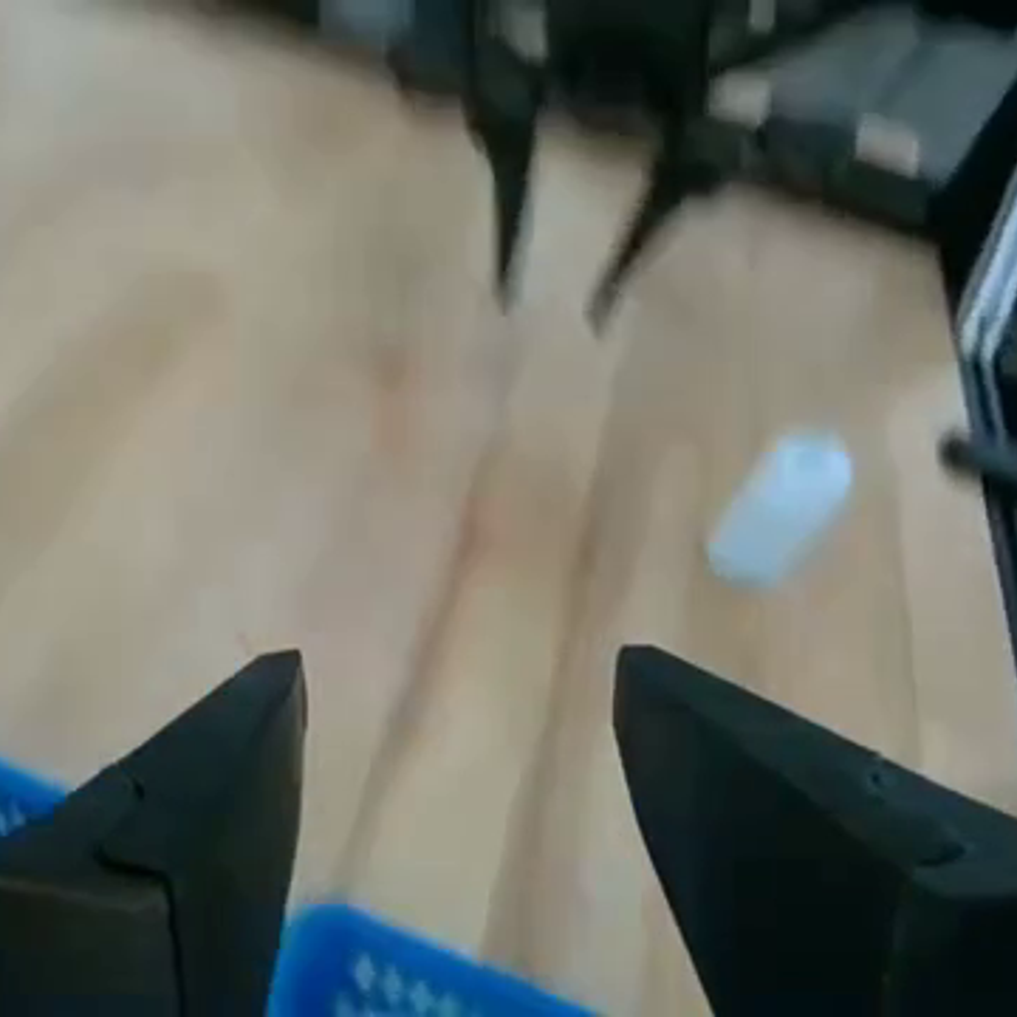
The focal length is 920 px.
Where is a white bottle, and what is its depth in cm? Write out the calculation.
Location: (786, 507)
Edge pixels: (726, 577), (837, 442)
Size in pixels = sqrt((837 - 726)**2 + (577 - 442)**2) = 175 px
Physical size ~ 6.8 cm
Depth = focal length * physical size / size in pixels = 920 * 6.8 / 175 = 35.7 cm
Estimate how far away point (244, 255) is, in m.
0.452
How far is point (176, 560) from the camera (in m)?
0.329
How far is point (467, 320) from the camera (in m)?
0.455
